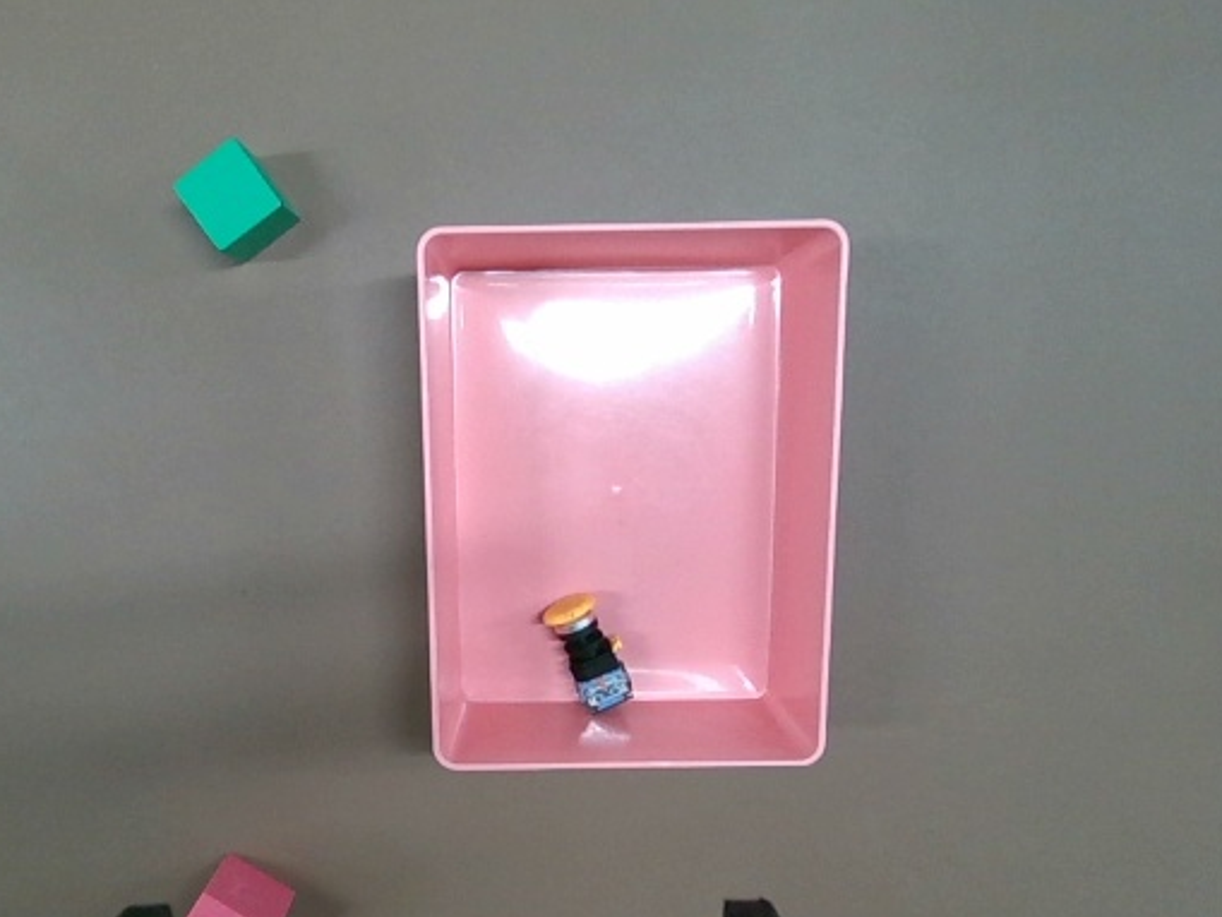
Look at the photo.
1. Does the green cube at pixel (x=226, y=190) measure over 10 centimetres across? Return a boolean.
false
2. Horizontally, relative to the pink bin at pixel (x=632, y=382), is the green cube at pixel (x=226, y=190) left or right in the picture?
left
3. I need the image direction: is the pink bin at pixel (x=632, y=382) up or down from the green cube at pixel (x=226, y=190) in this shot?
down
